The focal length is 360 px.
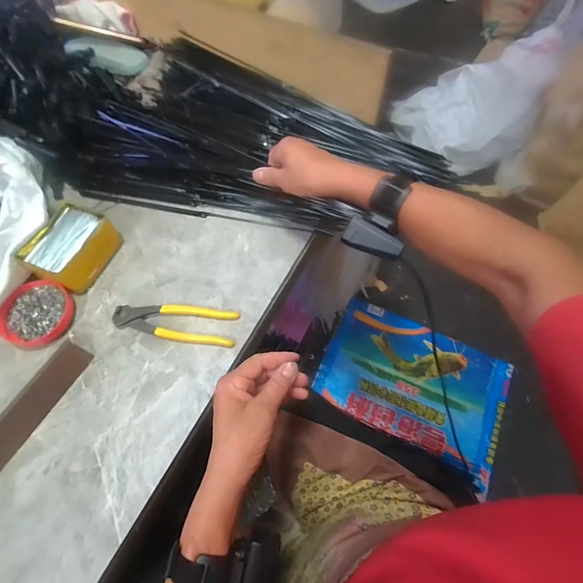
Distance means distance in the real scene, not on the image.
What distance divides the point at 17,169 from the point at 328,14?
7.141ft

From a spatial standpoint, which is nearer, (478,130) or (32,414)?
(32,414)

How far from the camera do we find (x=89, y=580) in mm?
367

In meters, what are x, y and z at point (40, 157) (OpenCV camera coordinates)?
(-0.408, -0.218, 0.583)

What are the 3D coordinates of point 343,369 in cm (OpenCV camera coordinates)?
(17.6, 26.7, 122.9)

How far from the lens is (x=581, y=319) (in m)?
0.262

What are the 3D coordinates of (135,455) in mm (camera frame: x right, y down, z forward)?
(-182, 191, 418)

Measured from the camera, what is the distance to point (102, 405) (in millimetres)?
444

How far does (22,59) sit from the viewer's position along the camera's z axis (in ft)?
2.003

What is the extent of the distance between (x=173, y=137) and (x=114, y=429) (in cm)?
43.7

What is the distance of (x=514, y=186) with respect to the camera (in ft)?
5.706

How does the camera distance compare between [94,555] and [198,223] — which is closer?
[94,555]

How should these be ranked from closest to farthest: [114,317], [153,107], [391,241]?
[391,241] < [114,317] < [153,107]

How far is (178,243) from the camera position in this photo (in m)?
0.549

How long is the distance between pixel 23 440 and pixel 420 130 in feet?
5.259

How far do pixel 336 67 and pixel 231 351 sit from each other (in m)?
0.476

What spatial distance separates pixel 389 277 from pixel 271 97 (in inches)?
35.32

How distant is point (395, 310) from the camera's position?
4.520 feet

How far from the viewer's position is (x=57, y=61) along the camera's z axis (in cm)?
64.1

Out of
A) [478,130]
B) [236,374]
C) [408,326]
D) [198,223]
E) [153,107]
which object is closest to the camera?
[236,374]

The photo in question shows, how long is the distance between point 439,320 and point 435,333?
0.057 m

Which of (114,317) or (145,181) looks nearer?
(114,317)

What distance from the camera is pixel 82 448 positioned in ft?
1.389
